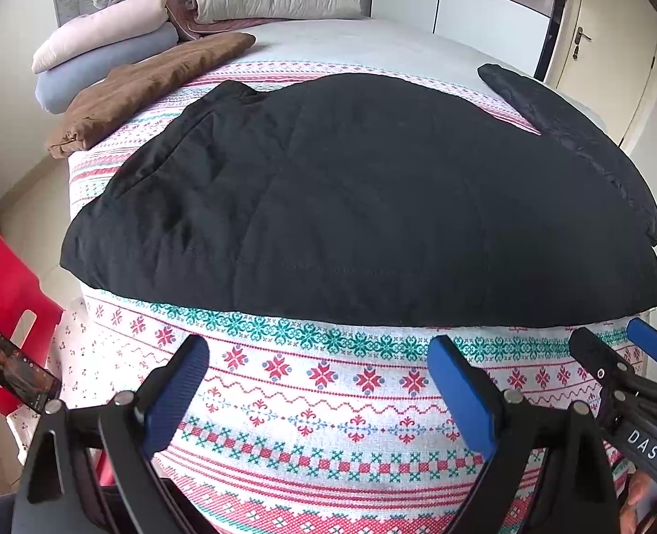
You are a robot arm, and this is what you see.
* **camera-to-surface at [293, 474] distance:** 0.118 metres
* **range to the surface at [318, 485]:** 0.114 metres
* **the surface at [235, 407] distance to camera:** 0.146 metres
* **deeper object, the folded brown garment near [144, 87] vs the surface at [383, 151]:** the folded brown garment near [144, 87]
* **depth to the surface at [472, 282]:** 0.136 metres
